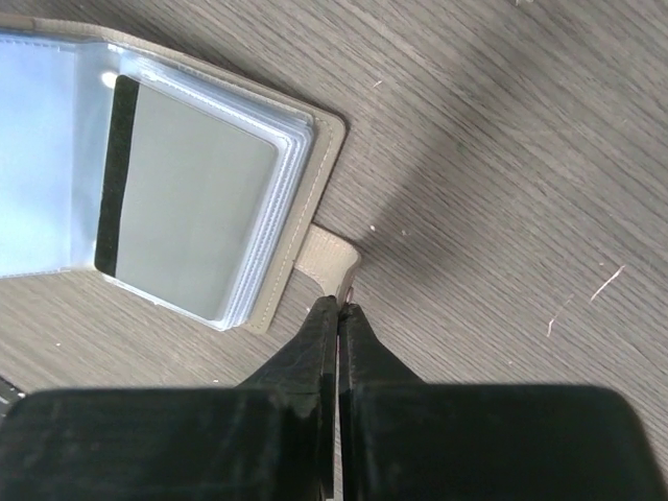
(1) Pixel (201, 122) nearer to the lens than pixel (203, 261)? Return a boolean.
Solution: True
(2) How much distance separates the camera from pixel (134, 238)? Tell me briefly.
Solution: Looking through the camera, pixel (134, 238) is about 17.4cm away.
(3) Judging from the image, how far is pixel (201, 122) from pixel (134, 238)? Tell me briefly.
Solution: Pixel (201, 122) and pixel (134, 238) are 5.7cm apart.
